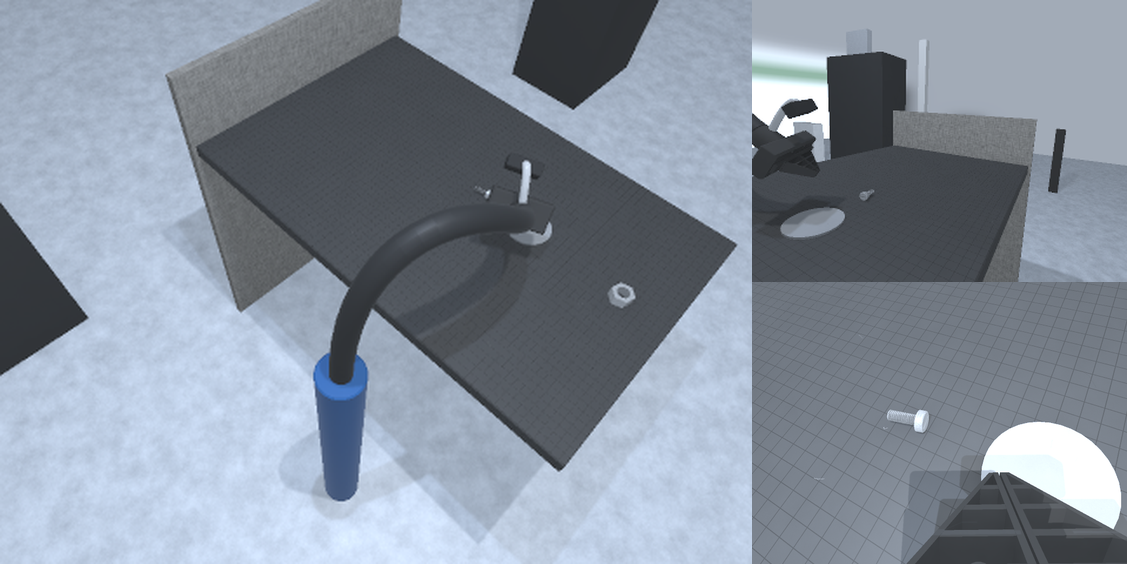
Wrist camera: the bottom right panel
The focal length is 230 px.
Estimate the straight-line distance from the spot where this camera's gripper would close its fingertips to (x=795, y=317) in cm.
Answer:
34.6

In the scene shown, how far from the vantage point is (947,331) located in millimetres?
258

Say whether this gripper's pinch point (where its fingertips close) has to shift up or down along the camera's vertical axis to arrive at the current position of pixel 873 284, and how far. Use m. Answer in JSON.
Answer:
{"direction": "up", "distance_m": 0.222}

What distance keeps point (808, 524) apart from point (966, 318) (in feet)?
0.83

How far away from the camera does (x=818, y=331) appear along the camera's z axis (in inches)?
11.31

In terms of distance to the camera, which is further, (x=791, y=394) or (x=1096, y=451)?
(x=791, y=394)

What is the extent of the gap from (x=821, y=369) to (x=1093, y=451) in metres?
0.28

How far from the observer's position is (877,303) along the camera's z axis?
29.8 centimetres

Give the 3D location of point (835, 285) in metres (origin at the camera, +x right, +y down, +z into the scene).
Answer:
(-0.151, -0.199, 0.331)

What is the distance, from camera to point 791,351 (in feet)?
0.91

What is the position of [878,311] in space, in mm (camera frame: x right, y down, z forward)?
(-79, -142, 291)

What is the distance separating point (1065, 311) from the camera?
24.8 cm

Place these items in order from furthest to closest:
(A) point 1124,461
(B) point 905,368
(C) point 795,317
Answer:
(C) point 795,317 → (B) point 905,368 → (A) point 1124,461

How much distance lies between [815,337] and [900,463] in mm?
205

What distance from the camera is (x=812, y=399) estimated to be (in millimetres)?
238

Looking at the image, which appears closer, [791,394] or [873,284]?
[791,394]

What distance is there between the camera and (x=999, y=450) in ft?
0.60

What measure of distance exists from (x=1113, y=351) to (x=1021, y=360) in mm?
85

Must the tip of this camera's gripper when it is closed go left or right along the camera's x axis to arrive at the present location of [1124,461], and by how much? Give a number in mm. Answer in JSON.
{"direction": "right", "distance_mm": 112}

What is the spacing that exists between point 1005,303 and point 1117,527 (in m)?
0.24

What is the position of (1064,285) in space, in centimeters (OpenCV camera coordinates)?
(14.6, -16.0, 26.7)

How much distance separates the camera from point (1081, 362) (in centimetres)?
21.6

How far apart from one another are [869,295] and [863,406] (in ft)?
0.58

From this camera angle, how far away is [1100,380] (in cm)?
20.5

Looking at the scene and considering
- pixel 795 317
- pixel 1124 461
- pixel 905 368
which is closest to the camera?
pixel 1124 461

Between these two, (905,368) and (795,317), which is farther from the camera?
(795,317)

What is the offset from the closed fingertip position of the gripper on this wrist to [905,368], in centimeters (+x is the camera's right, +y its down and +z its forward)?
(-6.3, -8.6, 13.7)
